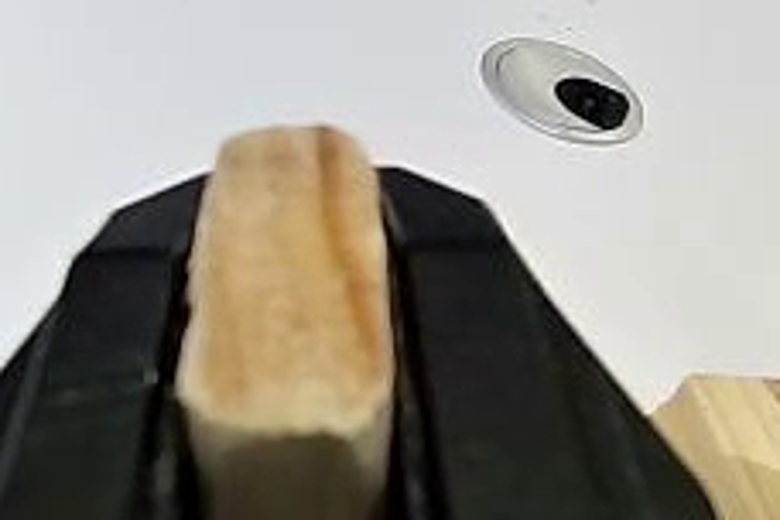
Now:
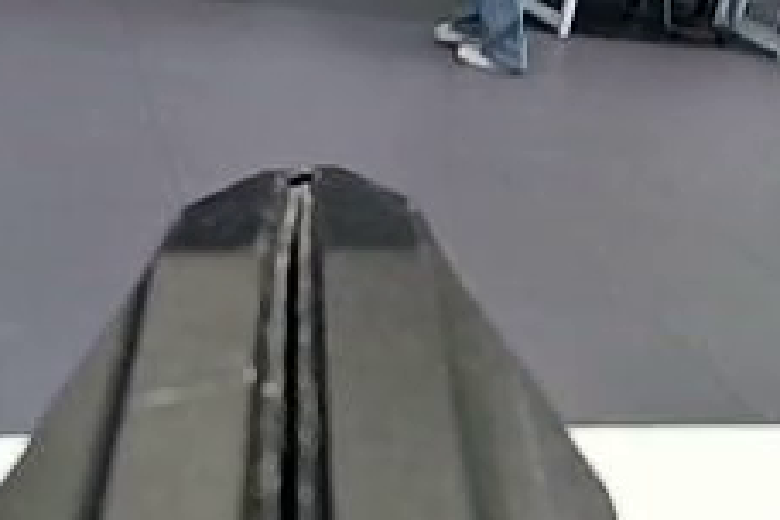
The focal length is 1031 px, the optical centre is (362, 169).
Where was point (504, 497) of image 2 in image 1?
on the gripper
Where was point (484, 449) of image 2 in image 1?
on the gripper
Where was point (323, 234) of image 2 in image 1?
on the gripper
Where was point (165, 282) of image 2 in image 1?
on the gripper
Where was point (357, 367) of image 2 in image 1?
on the gripper
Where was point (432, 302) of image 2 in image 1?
on the gripper
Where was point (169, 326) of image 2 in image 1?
on the gripper
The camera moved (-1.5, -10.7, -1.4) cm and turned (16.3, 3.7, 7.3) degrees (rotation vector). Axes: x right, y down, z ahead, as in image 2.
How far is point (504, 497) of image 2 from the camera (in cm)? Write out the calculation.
In image 1: it moves with the camera, so can't triangulate
Depth ~ 6.1 cm
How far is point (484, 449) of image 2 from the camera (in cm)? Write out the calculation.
In image 1: it moves with the camera, so can't triangulate
Depth ~ 6.3 cm
